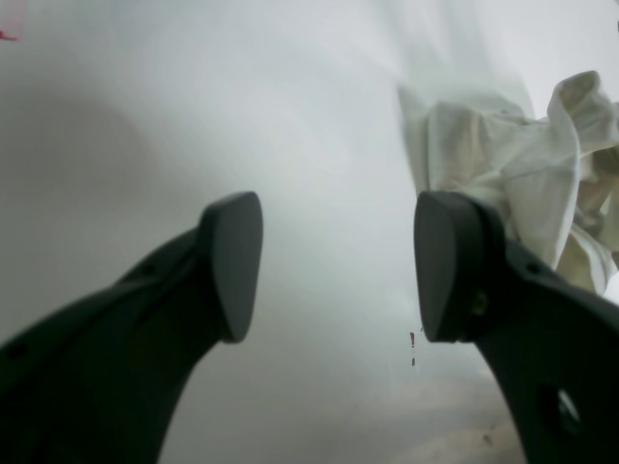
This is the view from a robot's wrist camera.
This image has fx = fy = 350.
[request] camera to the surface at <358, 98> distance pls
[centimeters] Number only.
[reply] 25.5
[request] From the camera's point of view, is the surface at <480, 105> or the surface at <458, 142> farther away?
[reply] surface at <480, 105>
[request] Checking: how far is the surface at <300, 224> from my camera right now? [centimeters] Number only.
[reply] 21.9
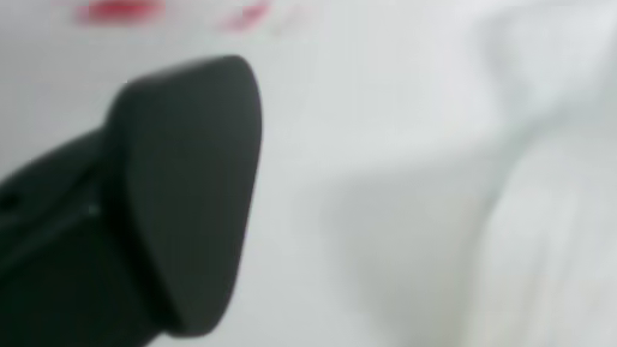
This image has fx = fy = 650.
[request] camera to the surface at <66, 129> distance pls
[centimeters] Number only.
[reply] 23.1
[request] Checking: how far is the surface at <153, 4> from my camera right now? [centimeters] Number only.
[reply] 22.2
